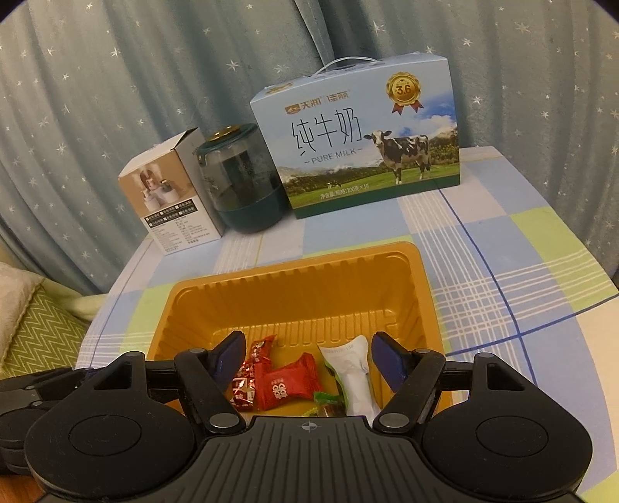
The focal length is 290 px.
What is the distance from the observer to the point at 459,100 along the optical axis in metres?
0.461

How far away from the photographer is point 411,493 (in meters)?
0.036

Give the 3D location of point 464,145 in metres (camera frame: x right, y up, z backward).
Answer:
(0.332, 0.261, -0.516)

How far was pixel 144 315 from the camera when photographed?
0.408m

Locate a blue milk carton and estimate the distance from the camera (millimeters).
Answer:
[360, 139], 367 millimeters

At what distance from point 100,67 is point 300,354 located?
74.7 centimetres

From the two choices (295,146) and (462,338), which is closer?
(462,338)

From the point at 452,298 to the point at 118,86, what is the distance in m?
0.769

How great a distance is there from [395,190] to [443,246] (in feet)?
0.435

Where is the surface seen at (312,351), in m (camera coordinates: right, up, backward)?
(0.003, -0.084, -0.282)

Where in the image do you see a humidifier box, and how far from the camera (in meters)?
(174, 205), 0.445 meters

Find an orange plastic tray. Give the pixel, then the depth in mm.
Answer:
[294,279], 280 mm

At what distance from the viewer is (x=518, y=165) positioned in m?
0.543

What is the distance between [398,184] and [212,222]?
31.2cm

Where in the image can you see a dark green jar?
(240,182)

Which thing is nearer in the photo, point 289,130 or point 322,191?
point 289,130

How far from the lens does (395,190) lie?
41.6 cm

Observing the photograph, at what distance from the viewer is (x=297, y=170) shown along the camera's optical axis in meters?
0.403

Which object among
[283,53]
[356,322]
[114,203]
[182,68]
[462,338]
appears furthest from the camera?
[114,203]

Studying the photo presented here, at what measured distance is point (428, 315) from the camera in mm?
199

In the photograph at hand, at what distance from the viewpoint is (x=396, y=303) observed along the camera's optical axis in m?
0.270
